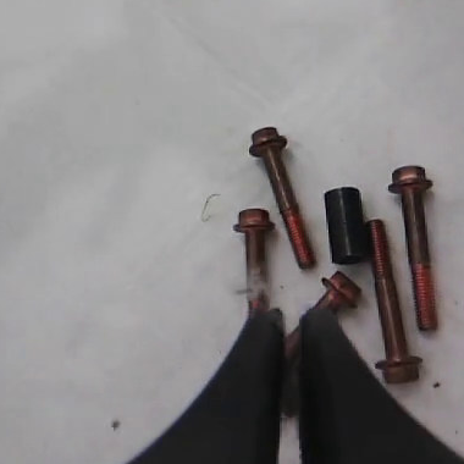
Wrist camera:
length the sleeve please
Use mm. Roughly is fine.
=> 37 mm
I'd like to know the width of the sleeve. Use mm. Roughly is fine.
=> 18 mm
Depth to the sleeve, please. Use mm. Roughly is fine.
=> 277 mm
